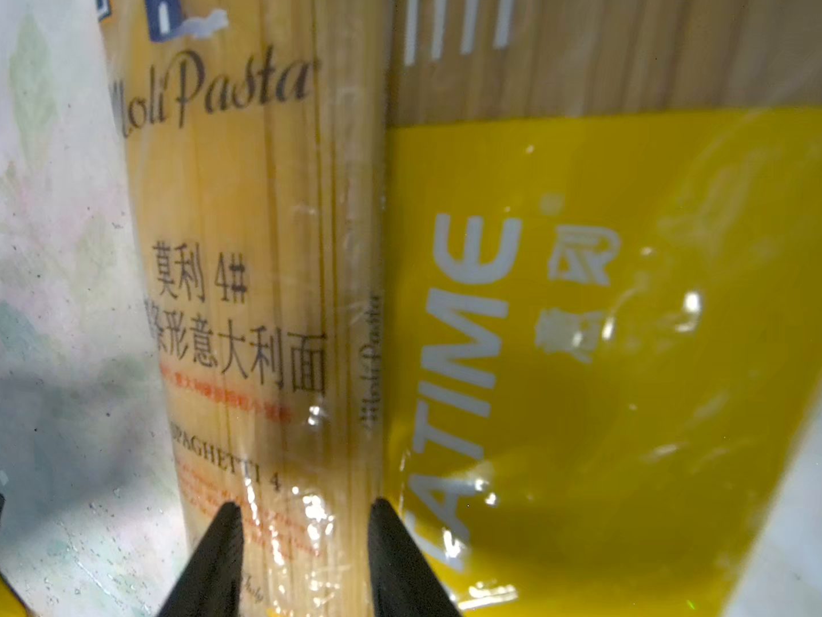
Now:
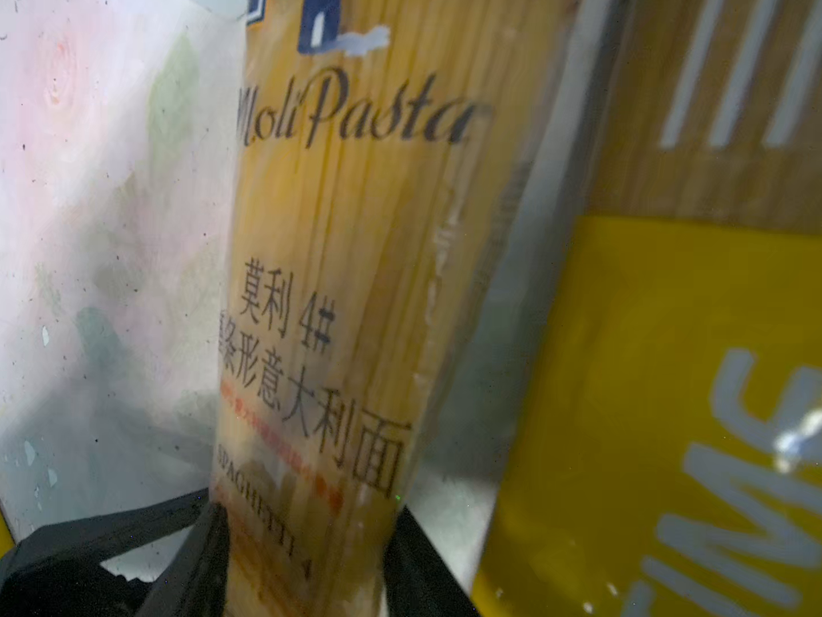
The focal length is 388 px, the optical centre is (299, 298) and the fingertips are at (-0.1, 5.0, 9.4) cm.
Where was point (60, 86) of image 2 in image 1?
out of view
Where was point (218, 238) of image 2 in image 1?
[101, 210]
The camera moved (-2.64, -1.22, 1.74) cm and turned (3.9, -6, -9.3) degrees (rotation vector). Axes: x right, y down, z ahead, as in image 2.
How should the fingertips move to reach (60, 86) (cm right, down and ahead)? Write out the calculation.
Match in image 1: out of view, so can't triangulate
Depth ≈ 19.8 cm
Right of the camera ≈ -12.3 cm
Down from the camera ≈ -10.2 cm
Offset = (right, down, depth) - fingertips = (-12.3, -10.2, 19.8) - (-0.1, 5.0, 9.4) = (-12.2, -15.2, 10.4) cm
If I closed now, would that point be between the fingertips? no
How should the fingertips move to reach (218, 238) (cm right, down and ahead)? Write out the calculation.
Match in image 1: (101, 210)
Lens distortion: small
With the camera's turn undone = (101, 210) rotated by (-3.9, 6, 9.3) degrees = (166, 215)
Parallax in x = 166 - 218 = -52 px
Pixels from centre = 166 - 299 = -133 px
Depth = (focal length × move right - pixels from centre × move ahead) / parallax = (388 × (-2.64) - (-133) × 1.74) / (-52) = (-1024.32 - (-231.42)) / (-52) = -792.9 / (-52) = 15.2 cm
Right of the camera ≈ -3.2 cm
Down from the camera ≈ -2.2 cm
Offset = (right, down, depth) - fingertips = (-3.2, -2.2, 15.2) - (-0.1, 5.0, 9.4) = (-3.1, -7.2, 5.8) cm
If I closed now, would that point be between the fingertips? no
